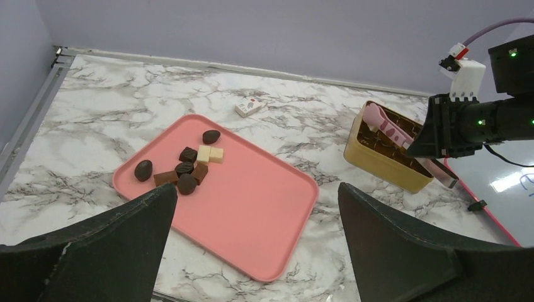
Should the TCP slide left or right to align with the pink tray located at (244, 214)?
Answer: Left
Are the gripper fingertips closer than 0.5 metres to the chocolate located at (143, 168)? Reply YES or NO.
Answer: YES
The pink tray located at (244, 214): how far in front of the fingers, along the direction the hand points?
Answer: 0.134 metres
